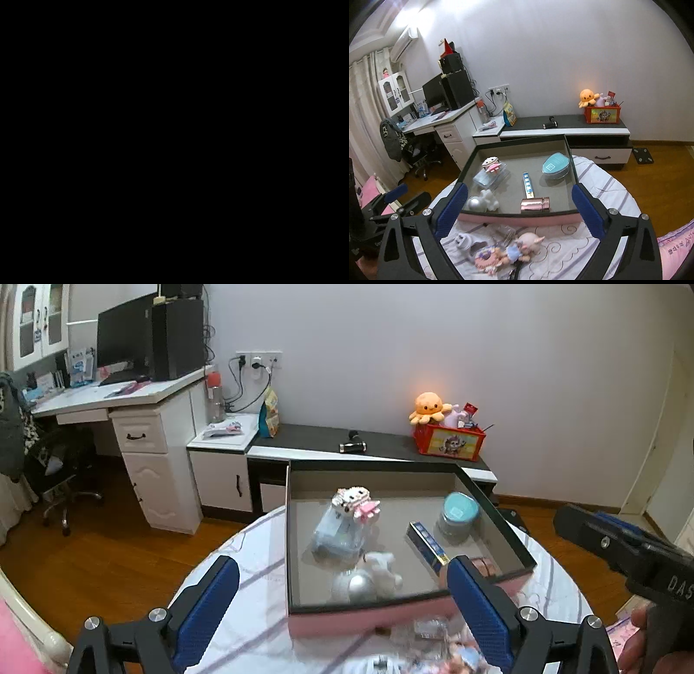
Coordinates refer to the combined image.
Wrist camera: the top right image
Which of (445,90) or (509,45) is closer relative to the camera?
(509,45)

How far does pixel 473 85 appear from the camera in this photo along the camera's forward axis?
1.333 metres

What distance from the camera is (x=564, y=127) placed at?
1073 mm

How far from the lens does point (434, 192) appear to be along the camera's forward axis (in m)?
1.318

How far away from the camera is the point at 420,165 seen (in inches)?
62.31

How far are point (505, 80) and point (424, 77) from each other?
52.77 inches

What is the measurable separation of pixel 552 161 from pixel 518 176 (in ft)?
0.322

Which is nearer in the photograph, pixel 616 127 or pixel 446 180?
pixel 616 127

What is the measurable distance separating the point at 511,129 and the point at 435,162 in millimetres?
1486

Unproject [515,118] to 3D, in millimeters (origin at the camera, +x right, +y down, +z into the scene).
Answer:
(-34, -311, 1391)

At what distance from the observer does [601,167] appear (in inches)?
41.89

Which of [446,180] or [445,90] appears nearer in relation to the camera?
[445,90]

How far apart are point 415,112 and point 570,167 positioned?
2.607 meters

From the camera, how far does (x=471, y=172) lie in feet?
1.185

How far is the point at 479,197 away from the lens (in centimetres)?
26.2

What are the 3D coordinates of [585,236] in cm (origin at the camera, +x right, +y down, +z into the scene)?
(12.1, 16.1, 17.7)

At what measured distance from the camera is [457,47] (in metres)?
1.063
